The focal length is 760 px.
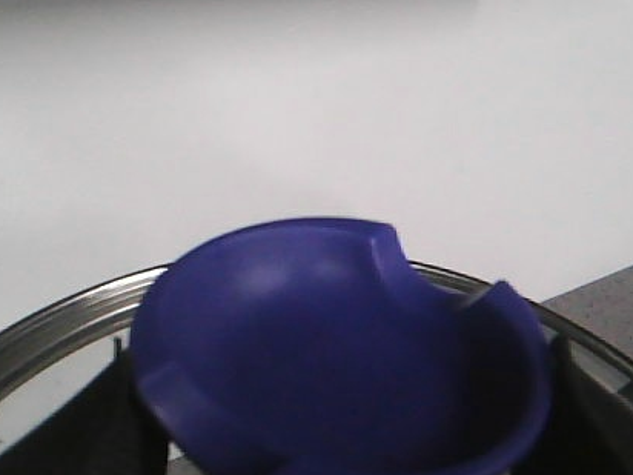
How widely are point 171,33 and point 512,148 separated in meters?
0.238

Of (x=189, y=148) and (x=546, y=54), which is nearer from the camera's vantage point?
(x=189, y=148)

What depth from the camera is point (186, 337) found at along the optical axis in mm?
115

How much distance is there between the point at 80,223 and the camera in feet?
1.096

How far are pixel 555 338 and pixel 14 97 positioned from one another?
0.245 m

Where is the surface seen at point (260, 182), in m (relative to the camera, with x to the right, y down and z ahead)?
(-0.028, -0.028, 0.376)

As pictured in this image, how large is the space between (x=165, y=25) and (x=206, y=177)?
75 mm

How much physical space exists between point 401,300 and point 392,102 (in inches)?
11.07

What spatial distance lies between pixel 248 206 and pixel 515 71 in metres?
0.180

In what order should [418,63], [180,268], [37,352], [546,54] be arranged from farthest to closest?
[546,54], [418,63], [37,352], [180,268]

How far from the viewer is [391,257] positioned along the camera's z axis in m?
0.133

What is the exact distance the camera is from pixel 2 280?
12.90 inches

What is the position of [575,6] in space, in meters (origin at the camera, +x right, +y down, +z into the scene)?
(0.153, -0.136, 0.434)

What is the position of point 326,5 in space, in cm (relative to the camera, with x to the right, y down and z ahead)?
(0.5, -10.9, 34.9)

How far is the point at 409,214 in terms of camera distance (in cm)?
44.5

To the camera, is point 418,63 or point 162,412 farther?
point 418,63

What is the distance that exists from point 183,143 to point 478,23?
176mm

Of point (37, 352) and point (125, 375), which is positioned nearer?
point (125, 375)

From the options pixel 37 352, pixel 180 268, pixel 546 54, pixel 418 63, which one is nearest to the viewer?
pixel 180 268

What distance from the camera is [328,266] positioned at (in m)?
0.134

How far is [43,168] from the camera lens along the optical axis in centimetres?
31.5

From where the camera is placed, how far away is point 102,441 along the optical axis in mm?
102

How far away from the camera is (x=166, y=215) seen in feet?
1.166
